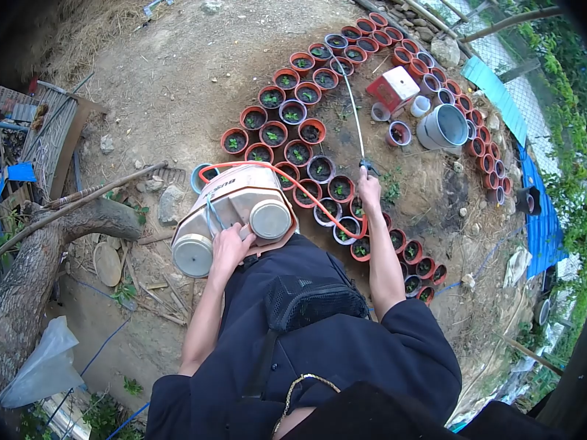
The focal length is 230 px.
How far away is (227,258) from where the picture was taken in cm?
48.2

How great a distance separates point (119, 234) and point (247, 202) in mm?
1208

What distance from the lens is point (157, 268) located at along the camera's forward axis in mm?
1370

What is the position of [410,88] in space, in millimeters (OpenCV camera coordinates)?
(752, -854, 1134)

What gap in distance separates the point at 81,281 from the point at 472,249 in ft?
11.83

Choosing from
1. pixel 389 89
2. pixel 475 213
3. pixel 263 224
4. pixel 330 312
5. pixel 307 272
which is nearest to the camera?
pixel 330 312

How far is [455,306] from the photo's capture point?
1.64 meters

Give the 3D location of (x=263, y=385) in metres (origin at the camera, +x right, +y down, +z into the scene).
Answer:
(-0.033, 0.181, 0.198)

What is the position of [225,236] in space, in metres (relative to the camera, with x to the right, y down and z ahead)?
(-0.162, 0.039, 0.527)

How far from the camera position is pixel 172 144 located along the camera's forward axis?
1380 mm

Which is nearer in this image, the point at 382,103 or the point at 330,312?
the point at 330,312

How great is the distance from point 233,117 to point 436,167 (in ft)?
5.03

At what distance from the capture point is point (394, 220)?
4.893ft

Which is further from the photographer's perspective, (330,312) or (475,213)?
(475,213)

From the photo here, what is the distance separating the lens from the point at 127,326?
1274 millimetres

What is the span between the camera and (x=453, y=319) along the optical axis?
167.4 cm

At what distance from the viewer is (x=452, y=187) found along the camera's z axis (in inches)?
57.78

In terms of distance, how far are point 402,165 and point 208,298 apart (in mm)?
1506

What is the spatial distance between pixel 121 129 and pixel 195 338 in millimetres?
1817

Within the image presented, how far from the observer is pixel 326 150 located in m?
1.44

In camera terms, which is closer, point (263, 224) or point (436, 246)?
point (263, 224)

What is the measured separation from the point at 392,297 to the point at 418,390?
0.30 m

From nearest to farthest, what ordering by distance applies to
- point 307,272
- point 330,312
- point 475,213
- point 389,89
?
point 330,312 → point 307,272 → point 389,89 → point 475,213
